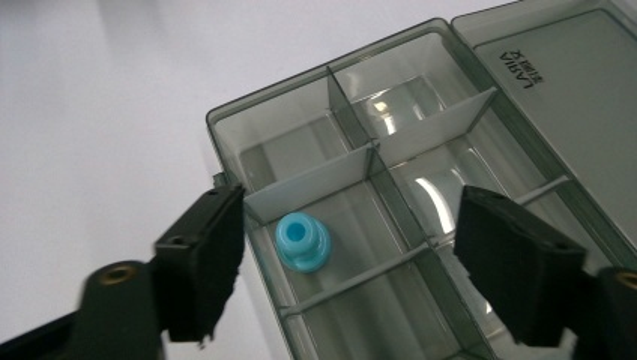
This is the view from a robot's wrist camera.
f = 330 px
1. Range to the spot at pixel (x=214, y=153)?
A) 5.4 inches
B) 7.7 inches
B
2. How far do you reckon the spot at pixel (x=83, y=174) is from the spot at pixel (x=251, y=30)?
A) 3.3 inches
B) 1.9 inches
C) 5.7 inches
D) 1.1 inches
C
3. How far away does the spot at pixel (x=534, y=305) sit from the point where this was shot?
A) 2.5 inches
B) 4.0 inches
A
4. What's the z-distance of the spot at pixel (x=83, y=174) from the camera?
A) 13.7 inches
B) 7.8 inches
B
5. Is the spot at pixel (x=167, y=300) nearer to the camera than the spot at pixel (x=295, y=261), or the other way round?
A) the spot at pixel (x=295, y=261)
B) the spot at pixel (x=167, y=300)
B
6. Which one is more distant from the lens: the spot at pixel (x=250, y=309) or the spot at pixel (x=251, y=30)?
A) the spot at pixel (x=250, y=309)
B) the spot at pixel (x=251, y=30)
B
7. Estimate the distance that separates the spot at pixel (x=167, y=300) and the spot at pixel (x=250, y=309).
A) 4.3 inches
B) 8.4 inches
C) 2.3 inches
A
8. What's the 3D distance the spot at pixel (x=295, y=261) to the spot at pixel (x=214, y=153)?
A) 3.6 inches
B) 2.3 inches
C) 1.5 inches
A
